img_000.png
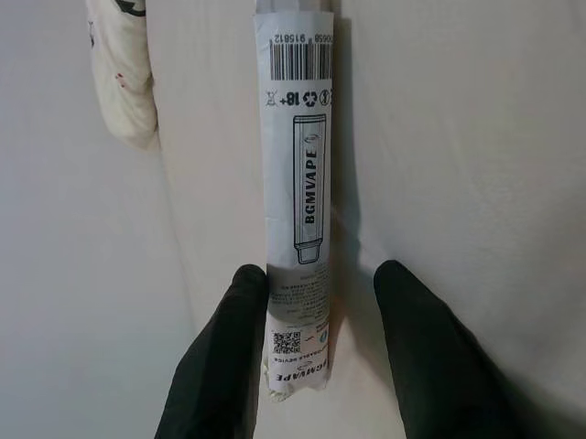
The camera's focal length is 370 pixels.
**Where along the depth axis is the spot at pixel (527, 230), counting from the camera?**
2.5in

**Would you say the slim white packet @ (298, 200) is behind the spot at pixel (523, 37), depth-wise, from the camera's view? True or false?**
true

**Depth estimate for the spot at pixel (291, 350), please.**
4.5in

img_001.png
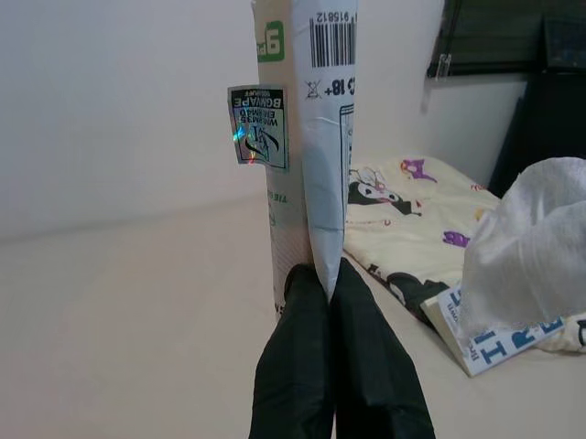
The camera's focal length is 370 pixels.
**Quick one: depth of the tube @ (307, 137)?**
3.4in

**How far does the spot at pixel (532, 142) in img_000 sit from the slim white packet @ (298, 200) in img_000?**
2.1in

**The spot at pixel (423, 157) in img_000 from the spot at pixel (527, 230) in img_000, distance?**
1.1in

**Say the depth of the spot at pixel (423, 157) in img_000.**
3.2in

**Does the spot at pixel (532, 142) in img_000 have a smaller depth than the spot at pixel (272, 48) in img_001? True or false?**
true

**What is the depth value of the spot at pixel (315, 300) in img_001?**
3.1in

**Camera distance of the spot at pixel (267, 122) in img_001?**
3.8in

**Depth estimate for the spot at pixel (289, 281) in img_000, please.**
4.1in

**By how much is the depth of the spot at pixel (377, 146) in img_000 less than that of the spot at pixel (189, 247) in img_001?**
29.9in

